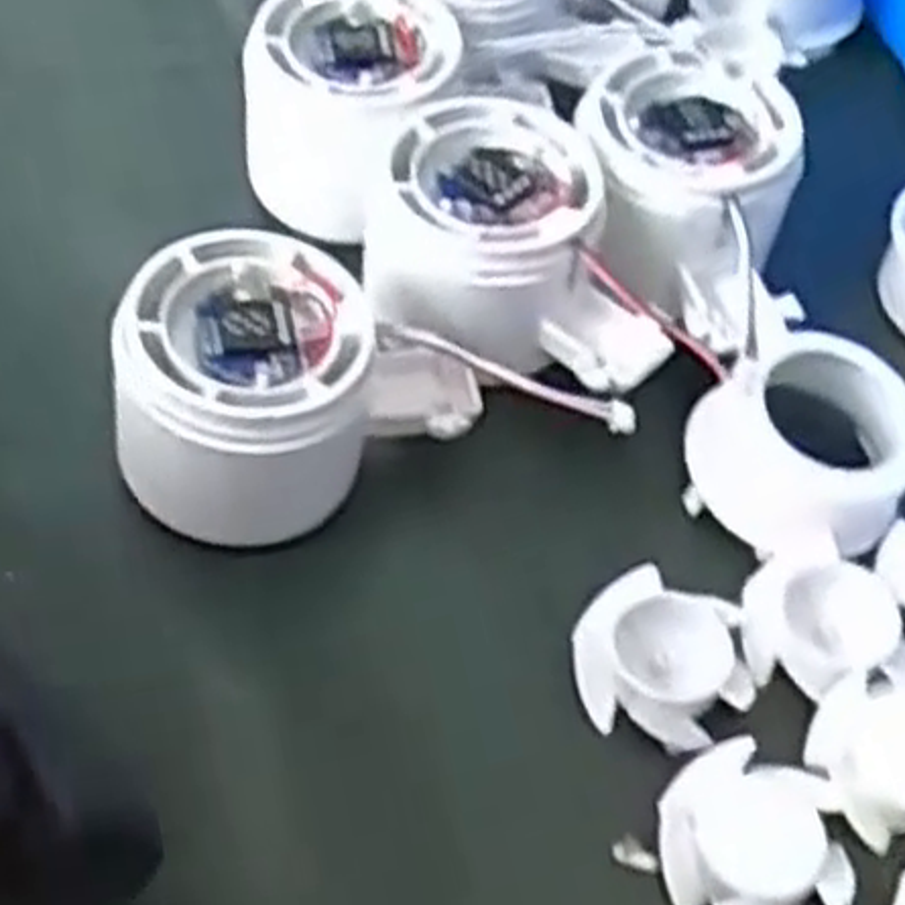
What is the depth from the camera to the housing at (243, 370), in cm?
33.1
